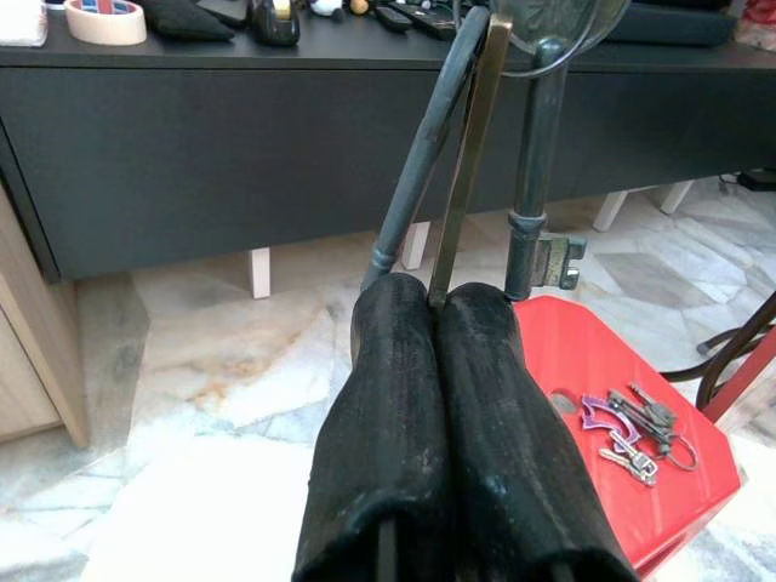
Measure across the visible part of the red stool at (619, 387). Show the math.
True span ≈ 25.5 cm
Opposite edges: (575, 303), (693, 530)
Apparent span = √((693 - 575)² + (530 - 303)²) = 256 px
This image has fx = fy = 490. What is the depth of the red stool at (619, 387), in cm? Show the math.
Distance from the camera = focal length · true span / apparent span = 490 · 25.5 / 256 = 48.8 cm
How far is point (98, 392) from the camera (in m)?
0.86
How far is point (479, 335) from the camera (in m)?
0.08
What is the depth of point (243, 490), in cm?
77.9
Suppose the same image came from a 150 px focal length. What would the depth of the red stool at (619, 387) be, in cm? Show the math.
Distance from the camera = focal length · true span / apparent span = 150 · 25.5 / 256 = 14.9 cm
